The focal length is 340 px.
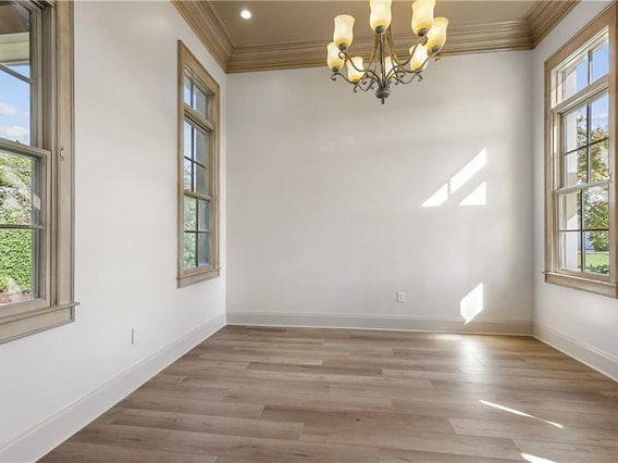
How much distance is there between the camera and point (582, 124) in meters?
3.17

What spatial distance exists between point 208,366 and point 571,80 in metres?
4.36

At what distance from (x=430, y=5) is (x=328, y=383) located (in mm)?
2766

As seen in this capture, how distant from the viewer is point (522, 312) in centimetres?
379

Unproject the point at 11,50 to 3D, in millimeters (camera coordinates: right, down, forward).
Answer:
(-1474, -897, 1644)

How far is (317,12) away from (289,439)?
380cm

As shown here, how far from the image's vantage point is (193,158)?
354cm

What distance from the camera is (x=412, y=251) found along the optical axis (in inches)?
155

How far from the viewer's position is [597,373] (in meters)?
2.74

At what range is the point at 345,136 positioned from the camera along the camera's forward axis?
4.05 meters

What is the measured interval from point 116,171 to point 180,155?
864mm

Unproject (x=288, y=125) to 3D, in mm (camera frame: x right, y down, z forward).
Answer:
(-252, -1311, 4138)

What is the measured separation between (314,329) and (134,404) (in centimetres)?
217

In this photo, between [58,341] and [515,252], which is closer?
[58,341]

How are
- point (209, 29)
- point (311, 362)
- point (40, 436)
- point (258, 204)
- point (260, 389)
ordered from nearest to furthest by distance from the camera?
point (40, 436) < point (260, 389) < point (311, 362) < point (209, 29) < point (258, 204)

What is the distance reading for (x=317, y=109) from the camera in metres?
4.10

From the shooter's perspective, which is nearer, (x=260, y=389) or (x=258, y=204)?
(x=260, y=389)

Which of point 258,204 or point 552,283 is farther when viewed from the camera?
point 258,204

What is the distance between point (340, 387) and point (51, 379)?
5.81 feet

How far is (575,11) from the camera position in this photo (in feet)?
10.2

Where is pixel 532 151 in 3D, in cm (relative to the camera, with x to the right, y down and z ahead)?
(250, -89, 377)

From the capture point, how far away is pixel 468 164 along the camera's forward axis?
12.6 ft

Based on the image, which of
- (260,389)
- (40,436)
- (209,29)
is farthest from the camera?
(209,29)
